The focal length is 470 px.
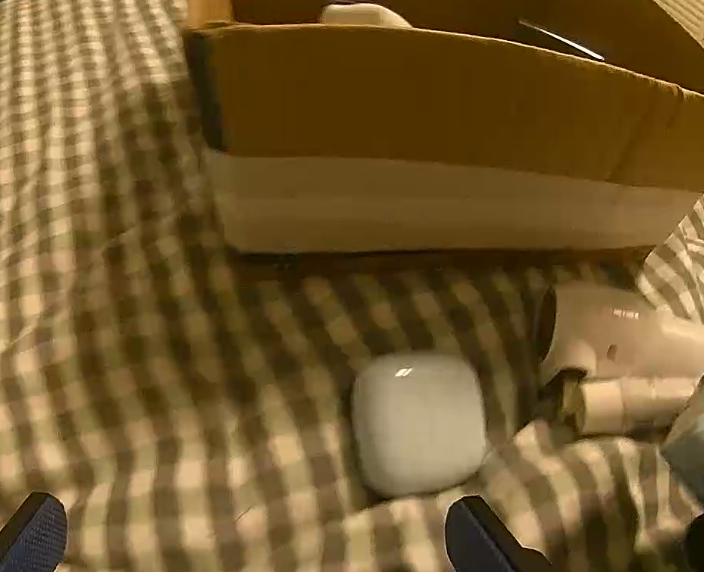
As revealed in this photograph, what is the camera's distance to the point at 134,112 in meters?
0.243

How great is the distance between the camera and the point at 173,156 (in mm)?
227

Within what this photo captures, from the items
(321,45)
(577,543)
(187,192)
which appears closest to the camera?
(321,45)

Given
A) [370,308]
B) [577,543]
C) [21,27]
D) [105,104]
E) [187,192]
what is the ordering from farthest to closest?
[21,27], [105,104], [187,192], [370,308], [577,543]

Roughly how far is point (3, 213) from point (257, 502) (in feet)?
0.684

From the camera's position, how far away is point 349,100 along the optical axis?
4.67 inches

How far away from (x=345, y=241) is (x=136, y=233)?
101 millimetres

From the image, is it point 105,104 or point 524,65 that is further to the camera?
point 105,104

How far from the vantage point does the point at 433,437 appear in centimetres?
14.9

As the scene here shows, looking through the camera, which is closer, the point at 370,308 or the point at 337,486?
the point at 337,486

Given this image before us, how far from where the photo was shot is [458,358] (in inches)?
6.83

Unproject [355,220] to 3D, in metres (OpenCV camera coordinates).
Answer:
(0.001, -0.023, 0.162)

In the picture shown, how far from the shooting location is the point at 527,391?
0.587 ft

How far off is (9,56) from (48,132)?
4.99 inches

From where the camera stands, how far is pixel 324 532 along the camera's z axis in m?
0.126

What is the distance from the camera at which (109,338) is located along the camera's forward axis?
0.161 metres

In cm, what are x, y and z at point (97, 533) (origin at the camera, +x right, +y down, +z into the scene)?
(-8.3, 8.1, 12.2)

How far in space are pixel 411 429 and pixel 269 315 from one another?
0.071 metres

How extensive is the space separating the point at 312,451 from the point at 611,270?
175mm

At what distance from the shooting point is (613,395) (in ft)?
0.514

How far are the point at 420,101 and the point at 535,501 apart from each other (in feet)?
0.411

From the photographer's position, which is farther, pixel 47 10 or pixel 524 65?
pixel 47 10

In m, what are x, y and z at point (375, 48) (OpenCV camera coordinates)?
(0.008, -0.059, 0.106)
